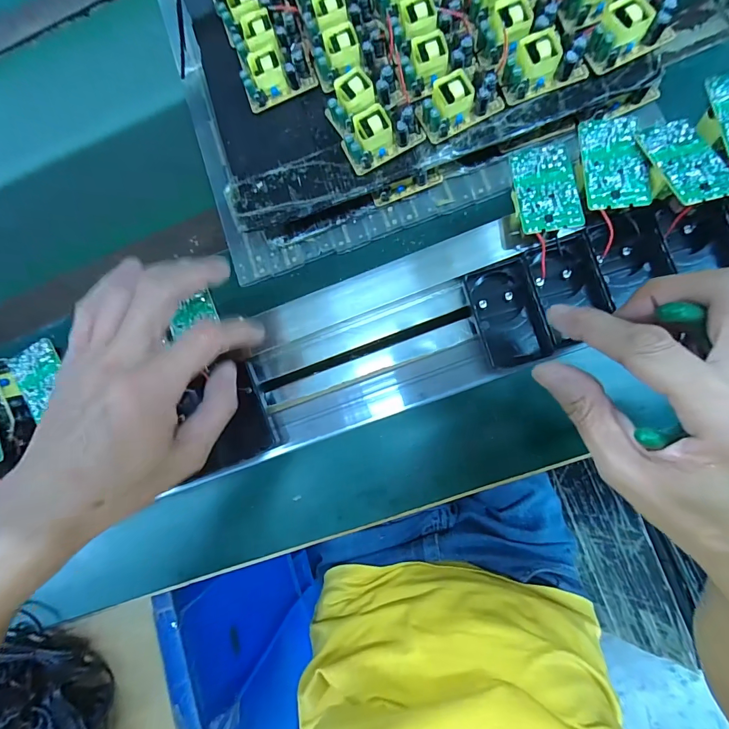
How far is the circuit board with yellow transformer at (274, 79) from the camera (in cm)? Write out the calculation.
Edges: (247, 98), (312, 68)
Real size ~ 6.2 cm
Apparent size = sqrt((312 - 247)**2 + (98 - 68)**2) = 72 px
Focal length ~ 370 px
Depth = focal length * real size / apparent size = 370 * 6.2 / 72 = 31.9 cm
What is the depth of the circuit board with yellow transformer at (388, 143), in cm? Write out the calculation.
Edges: (344, 153), (415, 114)
Real size ~ 6.6 cm
Apparent size = sqrt((415 - 344)**2 + (153 - 114)**2) = 81 px
Depth = focal length * real size / apparent size = 370 * 6.6 / 81 = 30.1 cm
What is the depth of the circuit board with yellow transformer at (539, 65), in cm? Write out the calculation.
Edges: (501, 87), (582, 57)
Real size ~ 6.7 cm
Apparent size = sqrt((582 - 501)**2 + (87 - 57)**2) = 86 px
Depth = focal length * real size / apparent size = 370 * 6.7 / 86 = 28.8 cm
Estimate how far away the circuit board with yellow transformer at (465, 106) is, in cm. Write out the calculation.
Edges: (419, 122), (496, 81)
Real size ~ 6.9 cm
Apparent size = sqrt((496 - 419)**2 + (122 - 81)**2) = 87 px
Depth = focal length * real size / apparent size = 370 * 6.9 / 87 = 29.3 cm
